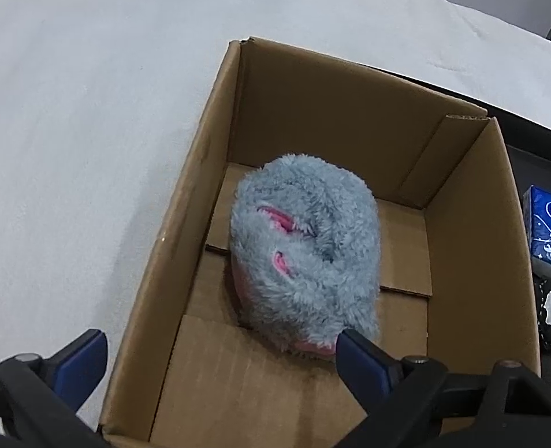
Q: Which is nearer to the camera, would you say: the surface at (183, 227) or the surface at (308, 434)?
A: The surface at (183, 227) is nearer the lens.
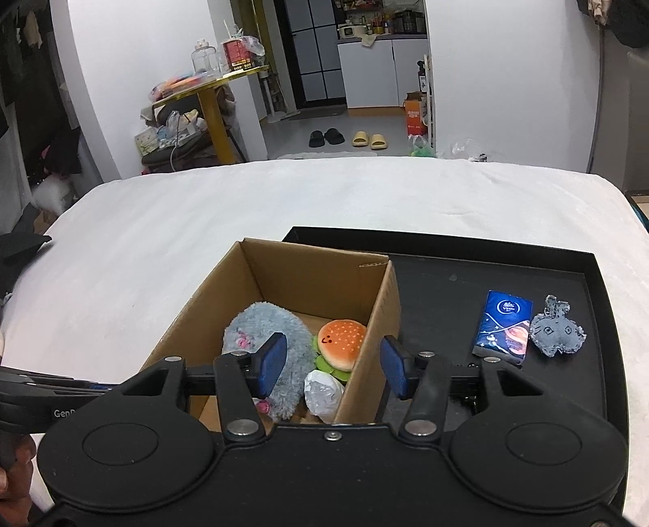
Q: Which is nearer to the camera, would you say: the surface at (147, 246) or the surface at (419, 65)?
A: The surface at (147, 246) is nearer the lens.
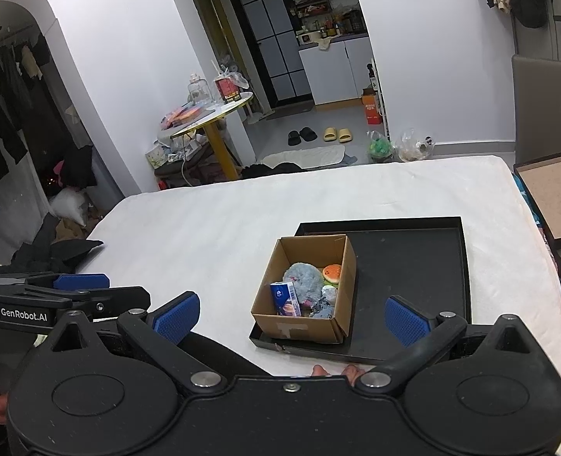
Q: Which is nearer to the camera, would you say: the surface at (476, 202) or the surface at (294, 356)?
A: The surface at (294, 356) is nearer the lens.
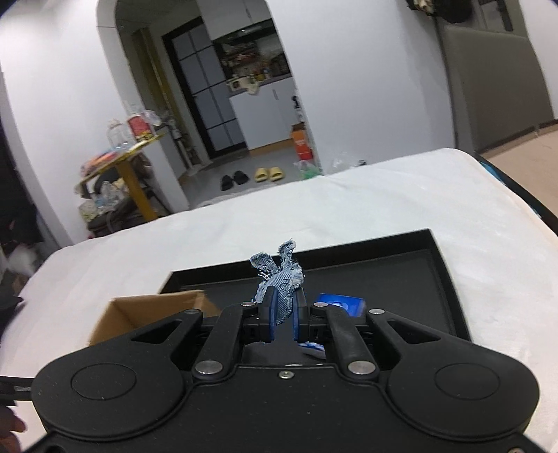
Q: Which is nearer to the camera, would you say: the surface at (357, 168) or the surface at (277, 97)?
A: The surface at (357, 168) is nearer the lens.
